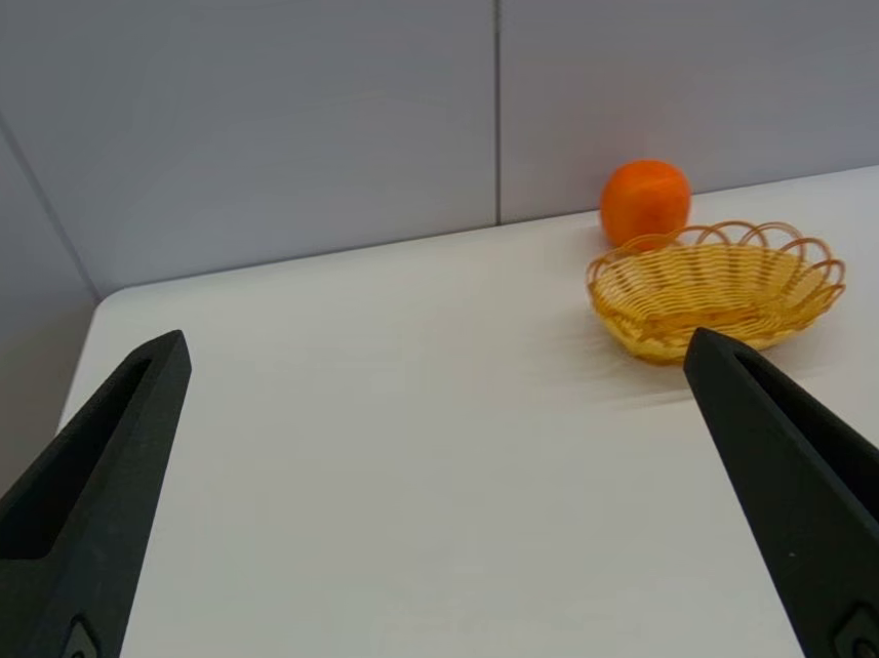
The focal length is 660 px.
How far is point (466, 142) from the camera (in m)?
0.582
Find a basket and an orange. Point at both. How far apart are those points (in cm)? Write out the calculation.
Basket: at (717, 287), depth ≈ 51.6 cm
Orange: at (645, 200), depth ≈ 54.2 cm
Difference in the image plane ≈ 8.8 cm
Depth difference = 54.2 − 51.6 = 2.6 cm
Distance = √(difference in the image plane² + depth difference²) = √(8.8² + 2.6²) = 9.2 cm
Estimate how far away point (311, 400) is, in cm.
51.0
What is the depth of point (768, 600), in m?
0.361
